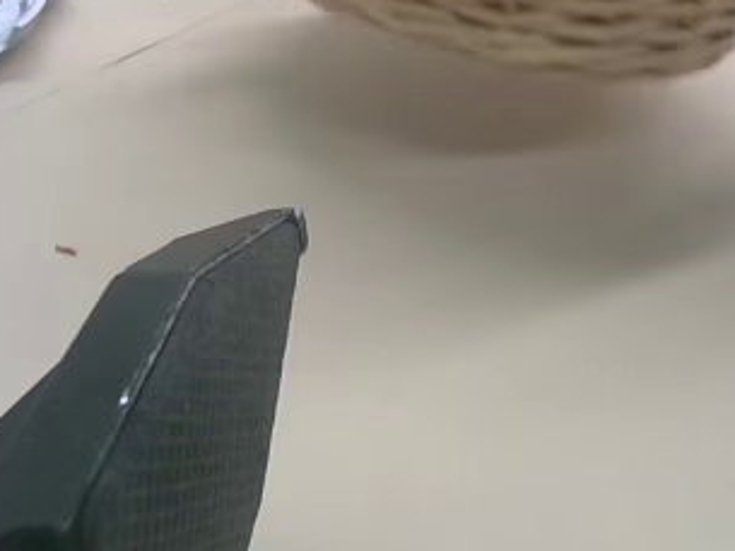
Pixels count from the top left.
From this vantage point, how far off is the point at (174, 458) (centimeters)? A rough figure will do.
about 7 centimeters
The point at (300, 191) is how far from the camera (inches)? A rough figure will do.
about 13 inches
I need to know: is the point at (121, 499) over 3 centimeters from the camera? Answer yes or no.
yes
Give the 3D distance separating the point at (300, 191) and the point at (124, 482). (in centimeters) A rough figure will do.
about 27 centimeters
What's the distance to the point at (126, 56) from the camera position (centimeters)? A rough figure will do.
about 40 centimeters
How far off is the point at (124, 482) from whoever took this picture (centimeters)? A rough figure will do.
about 7 centimeters
